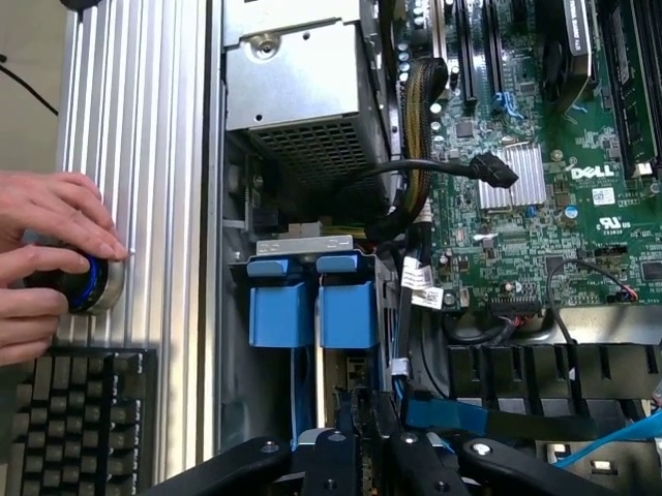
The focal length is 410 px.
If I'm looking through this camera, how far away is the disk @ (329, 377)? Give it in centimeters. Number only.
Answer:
17.5
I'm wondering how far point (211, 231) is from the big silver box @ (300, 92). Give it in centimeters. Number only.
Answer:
7.4
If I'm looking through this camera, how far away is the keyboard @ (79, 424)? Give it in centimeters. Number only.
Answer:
33.2
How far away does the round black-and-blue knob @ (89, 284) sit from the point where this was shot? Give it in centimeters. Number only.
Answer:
35.9
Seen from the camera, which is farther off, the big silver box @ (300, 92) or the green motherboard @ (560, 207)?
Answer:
green motherboard
